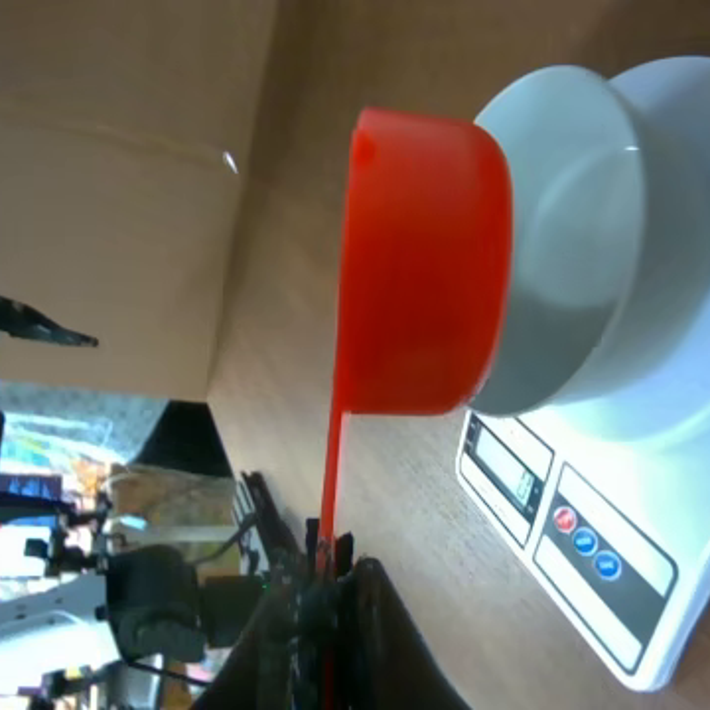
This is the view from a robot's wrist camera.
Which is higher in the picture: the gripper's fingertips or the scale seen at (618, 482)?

The scale seen at (618, 482).

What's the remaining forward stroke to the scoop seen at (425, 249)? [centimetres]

2.5cm.

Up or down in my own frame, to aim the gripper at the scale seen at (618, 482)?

Down.

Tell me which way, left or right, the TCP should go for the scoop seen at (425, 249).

Right.

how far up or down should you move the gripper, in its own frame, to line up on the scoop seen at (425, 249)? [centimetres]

4.5cm up.

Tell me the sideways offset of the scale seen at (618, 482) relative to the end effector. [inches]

4.2in right.

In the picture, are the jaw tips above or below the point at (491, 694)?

Above.

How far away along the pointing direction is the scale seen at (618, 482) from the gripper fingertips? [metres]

0.134m.

